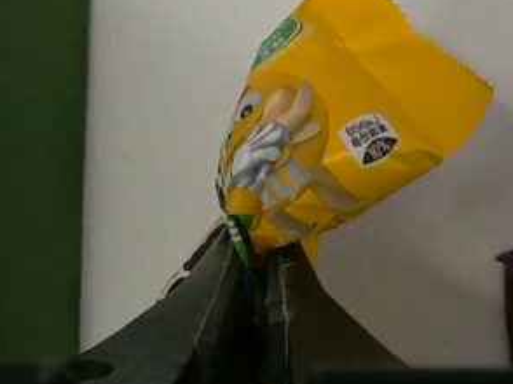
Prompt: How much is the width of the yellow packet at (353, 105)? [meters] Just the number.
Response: 0.052

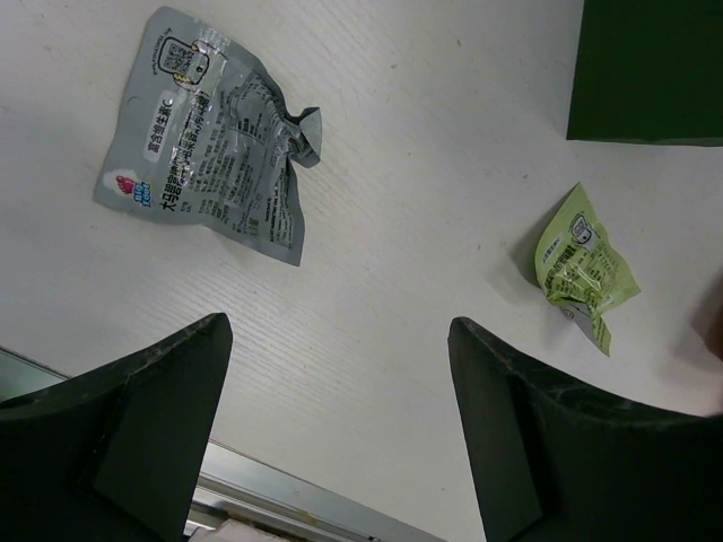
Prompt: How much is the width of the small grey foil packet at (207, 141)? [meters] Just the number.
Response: 0.089

